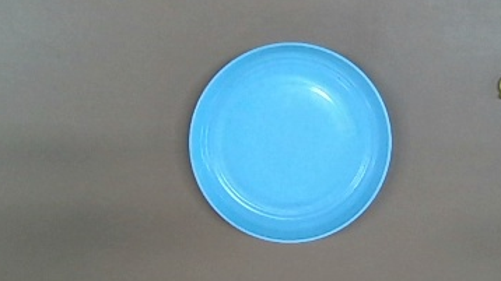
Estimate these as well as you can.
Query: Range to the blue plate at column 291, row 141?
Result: 55.0 centimetres, roughly.
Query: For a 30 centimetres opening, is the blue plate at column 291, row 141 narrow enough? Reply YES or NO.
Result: YES
